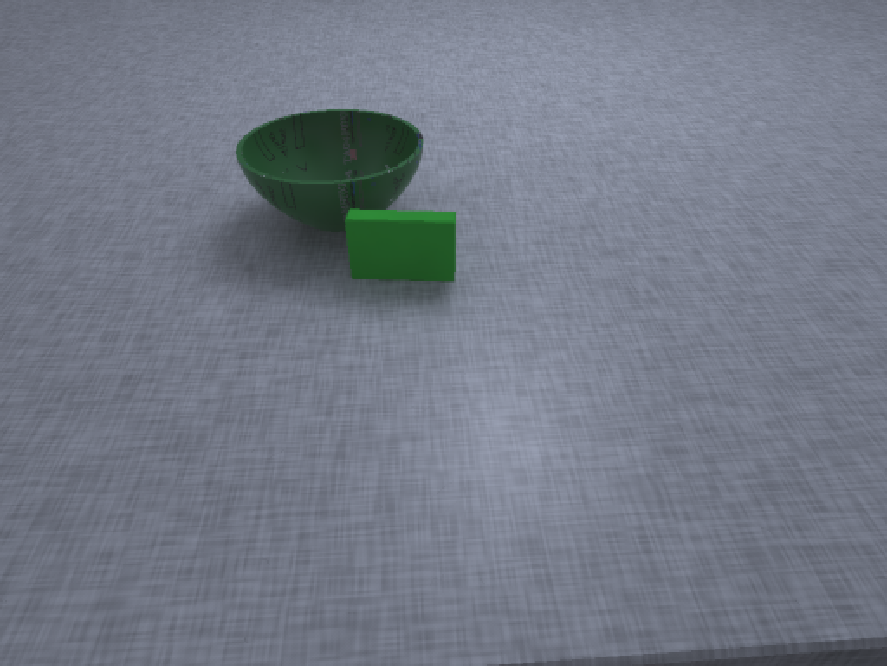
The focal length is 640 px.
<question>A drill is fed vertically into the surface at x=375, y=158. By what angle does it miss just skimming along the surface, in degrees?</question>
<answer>37°</answer>
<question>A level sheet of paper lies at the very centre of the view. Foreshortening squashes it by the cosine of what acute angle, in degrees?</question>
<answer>51°</answer>
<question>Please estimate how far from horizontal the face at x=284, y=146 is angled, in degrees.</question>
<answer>64°</answer>
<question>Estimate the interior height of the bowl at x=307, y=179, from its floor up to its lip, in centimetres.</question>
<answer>4.3 centimetres</answer>
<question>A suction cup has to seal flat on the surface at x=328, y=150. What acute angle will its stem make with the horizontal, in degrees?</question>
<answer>34°</answer>
